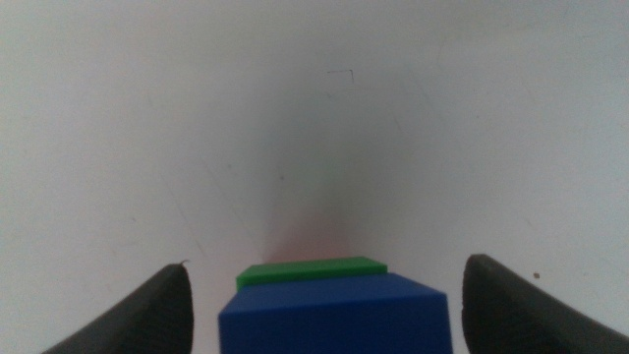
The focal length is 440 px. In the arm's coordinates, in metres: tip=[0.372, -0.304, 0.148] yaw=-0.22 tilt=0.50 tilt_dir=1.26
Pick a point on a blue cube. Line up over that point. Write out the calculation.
Blue cube: at (334, 317)
Spot straight below the gripper: (317, 261)
Gap right in the image ≈ 0.001 m
Gap up in the image ≈ -0.011 m
Image right, in the arm's axes = (cos(yaw), sin(yaw)) = (cos(-0.22), sin(-0.22)) = (0.976, -0.218)
Image up, in the arm's axes = (-sin(yaw), cos(yaw)) = (0.218, 0.976)
Move = gap right * image right + gap up * image up = 0.001 * (0.976, -0.218) + (-0.011) * (0.218, 0.976) = (-0.001, -0.011) m
Target = tip + move = (0.372, -0.304) + (-0.001, -0.011) = (0.371, -0.315) m
Distance to move = sqrt((-0.001)^2 + (-0.011)^2) = 0.011 m
Lined up to begin with (within 0.02 m)? 0.011 < 0.02, so yes
